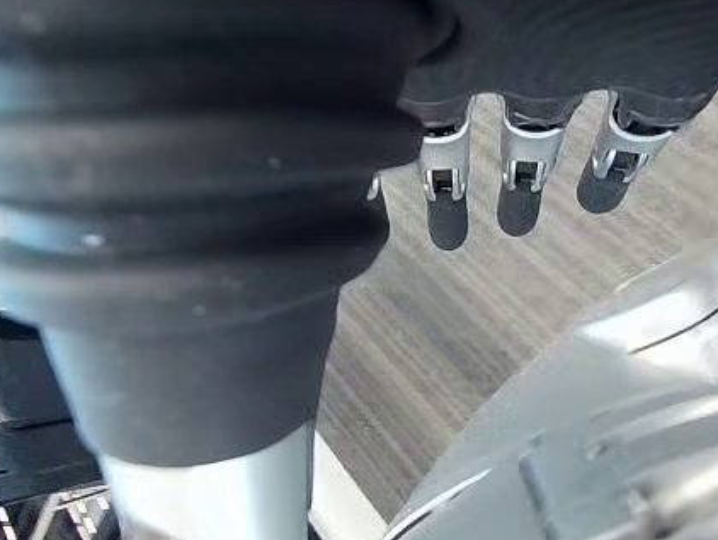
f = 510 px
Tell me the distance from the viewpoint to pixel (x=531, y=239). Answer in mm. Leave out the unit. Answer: 646
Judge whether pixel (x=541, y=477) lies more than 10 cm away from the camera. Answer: no
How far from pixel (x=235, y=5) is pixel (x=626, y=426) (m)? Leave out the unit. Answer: 0.081
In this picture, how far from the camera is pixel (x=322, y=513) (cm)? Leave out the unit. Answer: 73.5
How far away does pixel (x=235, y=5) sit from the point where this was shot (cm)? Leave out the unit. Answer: 5.0
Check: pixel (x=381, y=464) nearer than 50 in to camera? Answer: yes
